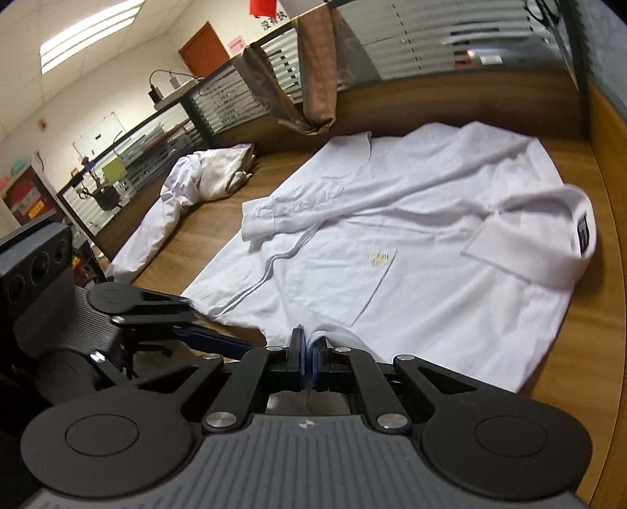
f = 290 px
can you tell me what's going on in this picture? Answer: a black gripper is at the edge of a white shirt laid out on a wooden office desk, with a brown cloth draped over the divider behind it.
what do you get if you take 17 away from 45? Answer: 45 minus 17 is 28.
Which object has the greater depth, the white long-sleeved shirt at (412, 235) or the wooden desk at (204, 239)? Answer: The wooden desk.
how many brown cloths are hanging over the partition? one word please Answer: one
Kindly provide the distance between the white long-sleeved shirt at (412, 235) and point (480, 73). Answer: 37.4 centimetres.
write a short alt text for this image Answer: a white shirt spread out on a wooden desk in front of a black robotic gripper.
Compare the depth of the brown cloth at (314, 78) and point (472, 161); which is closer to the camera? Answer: Point (472, 161).
